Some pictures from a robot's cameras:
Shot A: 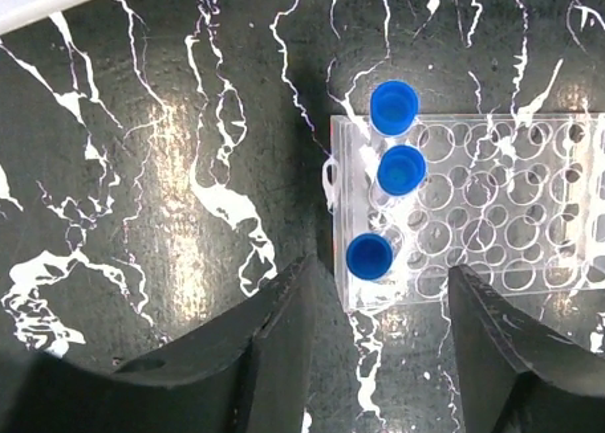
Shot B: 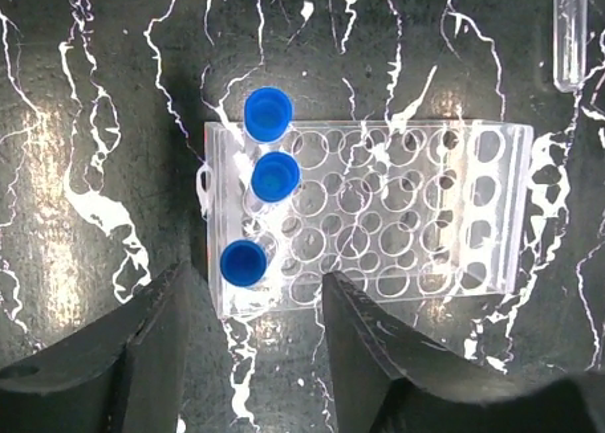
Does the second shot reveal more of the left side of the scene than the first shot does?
no
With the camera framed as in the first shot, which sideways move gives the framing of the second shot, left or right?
right
